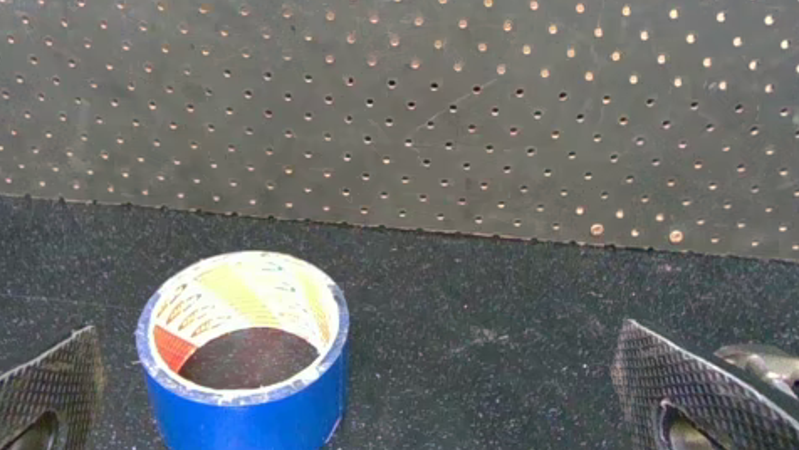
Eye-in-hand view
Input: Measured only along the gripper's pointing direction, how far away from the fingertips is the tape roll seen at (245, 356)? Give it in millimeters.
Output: Around 126 mm to go.
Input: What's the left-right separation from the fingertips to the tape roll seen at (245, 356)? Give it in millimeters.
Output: Just about 61 mm to the left.
